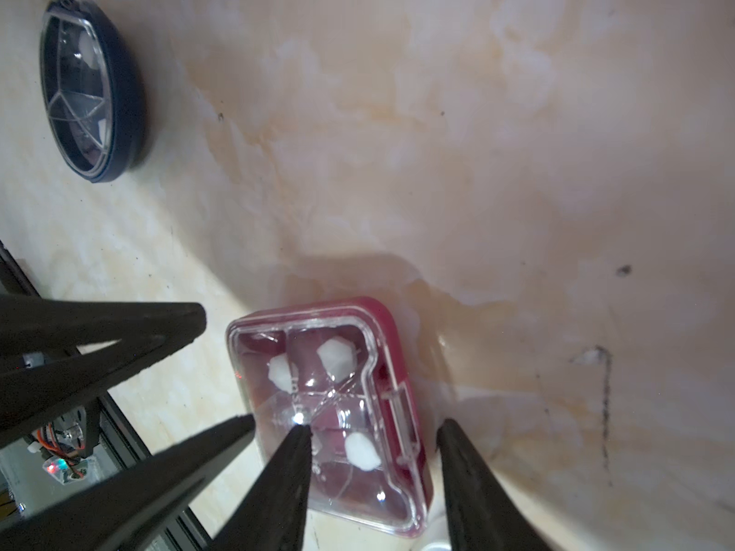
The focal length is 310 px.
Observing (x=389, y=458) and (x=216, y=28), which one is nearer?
(x=389, y=458)

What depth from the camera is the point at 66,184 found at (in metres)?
0.210

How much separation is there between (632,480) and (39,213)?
1.229ft

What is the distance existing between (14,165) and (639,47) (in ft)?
1.282

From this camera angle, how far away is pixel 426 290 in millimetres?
93

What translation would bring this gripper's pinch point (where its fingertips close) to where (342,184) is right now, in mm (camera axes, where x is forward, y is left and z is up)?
(5, 12, 76)

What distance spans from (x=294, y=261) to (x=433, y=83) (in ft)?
0.238

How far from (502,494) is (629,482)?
37 mm

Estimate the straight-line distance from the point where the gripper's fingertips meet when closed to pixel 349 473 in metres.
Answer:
0.019

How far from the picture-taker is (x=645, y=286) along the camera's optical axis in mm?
67

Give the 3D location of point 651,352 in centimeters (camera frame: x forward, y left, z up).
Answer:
(6.8, -6.5, -1.6)

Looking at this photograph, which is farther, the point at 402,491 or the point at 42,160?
the point at 42,160

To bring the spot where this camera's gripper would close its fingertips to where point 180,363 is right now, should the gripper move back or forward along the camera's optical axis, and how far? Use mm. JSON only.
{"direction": "forward", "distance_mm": 81}

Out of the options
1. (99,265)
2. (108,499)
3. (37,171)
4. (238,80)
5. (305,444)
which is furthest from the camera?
(37,171)

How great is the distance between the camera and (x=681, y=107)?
0.058 m

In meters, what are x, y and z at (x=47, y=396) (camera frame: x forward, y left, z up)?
(0.102, 0.101, -0.036)

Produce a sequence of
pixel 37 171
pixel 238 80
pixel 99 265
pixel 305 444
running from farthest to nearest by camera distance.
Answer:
1. pixel 37 171
2. pixel 99 265
3. pixel 238 80
4. pixel 305 444

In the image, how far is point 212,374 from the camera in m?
0.163

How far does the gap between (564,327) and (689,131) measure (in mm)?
45

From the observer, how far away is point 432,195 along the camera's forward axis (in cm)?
8.7

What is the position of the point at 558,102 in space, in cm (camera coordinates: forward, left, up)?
(6.8, -4.4, 3.7)

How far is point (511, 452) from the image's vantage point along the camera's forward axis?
90mm

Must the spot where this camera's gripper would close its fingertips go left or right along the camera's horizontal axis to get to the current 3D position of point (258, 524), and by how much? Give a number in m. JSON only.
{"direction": "left", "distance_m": 0.025}

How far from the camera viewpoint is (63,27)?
14.2 cm

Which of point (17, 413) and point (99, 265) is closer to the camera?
point (17, 413)

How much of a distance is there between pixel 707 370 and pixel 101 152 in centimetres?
22.6

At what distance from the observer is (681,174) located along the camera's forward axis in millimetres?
60
